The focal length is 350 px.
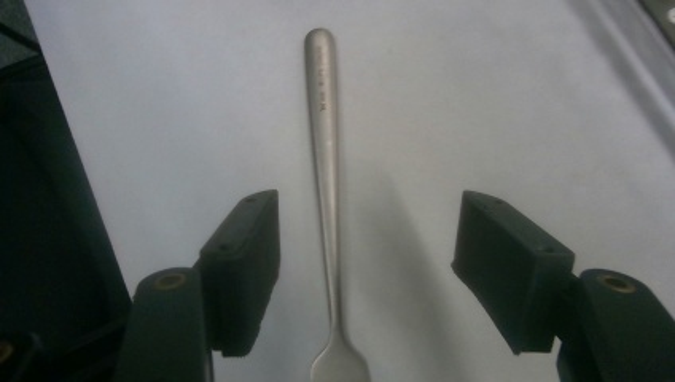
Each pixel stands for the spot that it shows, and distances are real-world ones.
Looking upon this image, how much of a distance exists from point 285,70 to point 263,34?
0.066 feet

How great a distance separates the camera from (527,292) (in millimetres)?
70

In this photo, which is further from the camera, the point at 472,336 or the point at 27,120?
the point at 27,120

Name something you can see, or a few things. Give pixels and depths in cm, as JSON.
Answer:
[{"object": "metal fork", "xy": [327, 191], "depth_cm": 14.4}]

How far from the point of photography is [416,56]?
0.149 metres

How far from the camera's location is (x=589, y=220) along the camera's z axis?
5.42 inches

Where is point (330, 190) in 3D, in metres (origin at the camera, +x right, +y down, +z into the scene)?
(-0.003, 0.000, 0.144)

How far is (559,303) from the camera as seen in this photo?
69 millimetres

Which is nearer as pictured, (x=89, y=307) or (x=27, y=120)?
(x=89, y=307)

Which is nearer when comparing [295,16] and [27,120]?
[295,16]

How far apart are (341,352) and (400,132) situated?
9.2 cm

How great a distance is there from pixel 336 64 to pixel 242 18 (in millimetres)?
48

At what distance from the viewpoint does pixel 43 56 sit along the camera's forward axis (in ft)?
0.516

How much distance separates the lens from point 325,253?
0.141 m

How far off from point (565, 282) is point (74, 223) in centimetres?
20.9

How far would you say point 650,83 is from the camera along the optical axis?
142 millimetres

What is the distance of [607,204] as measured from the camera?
138mm

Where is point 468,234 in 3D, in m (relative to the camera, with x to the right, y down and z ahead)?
(0.035, 0.012, 0.093)
